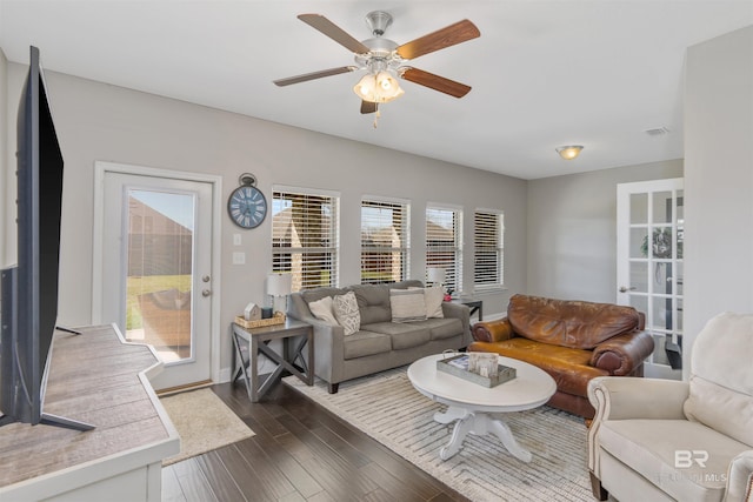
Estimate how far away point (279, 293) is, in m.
3.73
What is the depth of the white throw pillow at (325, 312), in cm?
373.8
